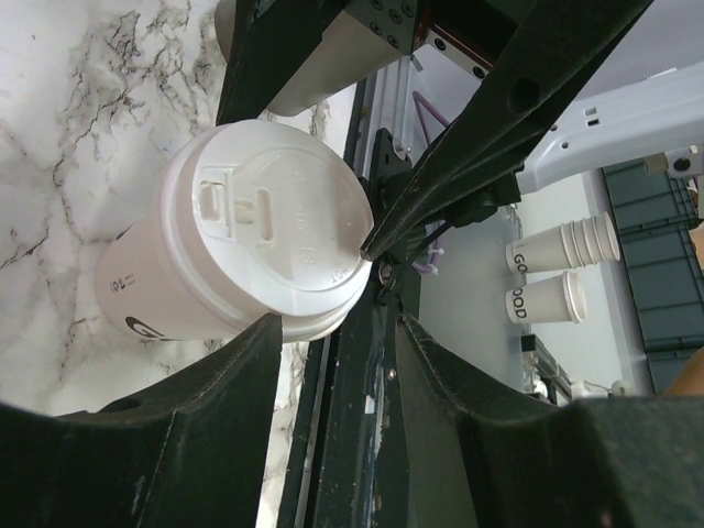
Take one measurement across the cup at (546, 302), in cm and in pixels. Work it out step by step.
Actual size ≈ 7.2 cm
Opposite edges: (546, 280), (546, 322)
Size in the image = 322 - 280 = 42 px
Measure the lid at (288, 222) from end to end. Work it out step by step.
Actual size ≈ 7.6 cm
Opposite edges: (208, 142), (357, 291)
Size in the image = sqrt((357 - 208)^2 + (291 - 142)^2) = 211 px
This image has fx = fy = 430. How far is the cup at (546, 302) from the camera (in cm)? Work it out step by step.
Distance from the camera = focal length * actual size / size in the image = 430 * 7.2 / 42 = 73.7 cm
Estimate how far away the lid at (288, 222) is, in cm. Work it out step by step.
Distance from the camera = focal length * actual size / size in the image = 430 * 7.6 / 211 = 15.5 cm
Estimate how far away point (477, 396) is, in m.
0.077
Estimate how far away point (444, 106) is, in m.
0.705
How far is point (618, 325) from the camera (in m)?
2.142
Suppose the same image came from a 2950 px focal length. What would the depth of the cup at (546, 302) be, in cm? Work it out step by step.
Distance from the camera = focal length * actual size / size in the image = 2950 * 7.2 / 42 = 505.7 cm
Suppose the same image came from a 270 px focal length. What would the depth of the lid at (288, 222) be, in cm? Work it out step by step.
Distance from the camera = focal length * actual size / size in the image = 270 * 7.6 / 211 = 9.7 cm
